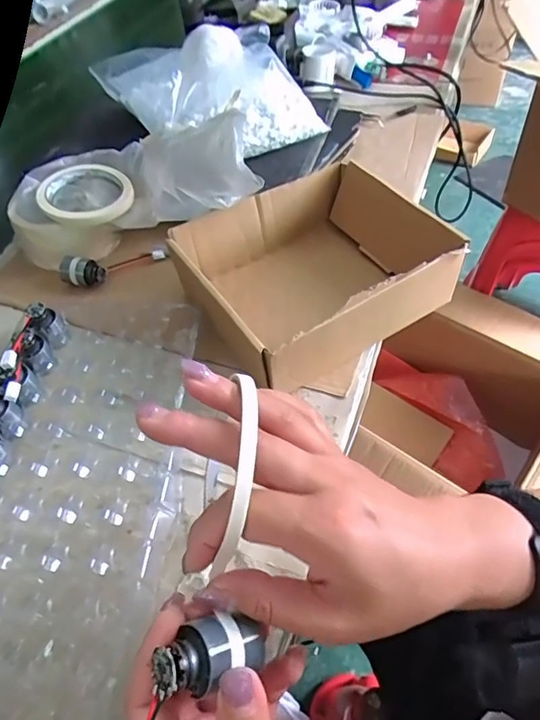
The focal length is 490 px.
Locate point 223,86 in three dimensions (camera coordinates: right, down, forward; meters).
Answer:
(-0.053, -0.312, 0.557)

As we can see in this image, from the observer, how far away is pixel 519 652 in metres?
0.23

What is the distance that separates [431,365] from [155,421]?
100.3cm

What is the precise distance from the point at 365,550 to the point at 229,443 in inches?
2.78

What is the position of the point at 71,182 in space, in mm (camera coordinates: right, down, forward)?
(-217, -195, 534)

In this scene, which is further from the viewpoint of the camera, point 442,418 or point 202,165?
point 442,418

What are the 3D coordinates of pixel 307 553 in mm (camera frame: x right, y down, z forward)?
(15, 78, 197)

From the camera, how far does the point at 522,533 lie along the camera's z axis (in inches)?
9.48

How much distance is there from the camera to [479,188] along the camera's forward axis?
173.2cm

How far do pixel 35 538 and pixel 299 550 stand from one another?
9.57 inches

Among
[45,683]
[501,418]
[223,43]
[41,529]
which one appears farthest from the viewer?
[501,418]

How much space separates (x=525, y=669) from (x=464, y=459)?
87.5 centimetres

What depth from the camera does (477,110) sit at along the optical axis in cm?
205.4

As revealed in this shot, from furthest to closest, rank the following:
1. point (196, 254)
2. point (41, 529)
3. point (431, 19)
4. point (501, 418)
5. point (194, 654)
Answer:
point (501, 418) > point (431, 19) > point (196, 254) > point (41, 529) > point (194, 654)

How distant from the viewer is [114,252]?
554 millimetres

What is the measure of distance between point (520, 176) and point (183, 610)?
3.111 ft

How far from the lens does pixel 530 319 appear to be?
104.3cm

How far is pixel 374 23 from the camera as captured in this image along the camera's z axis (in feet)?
2.86

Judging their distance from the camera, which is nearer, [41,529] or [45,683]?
[45,683]

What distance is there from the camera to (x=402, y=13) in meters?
0.89

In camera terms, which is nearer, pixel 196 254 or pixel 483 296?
pixel 196 254

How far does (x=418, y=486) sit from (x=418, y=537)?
668mm

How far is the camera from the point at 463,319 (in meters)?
1.01
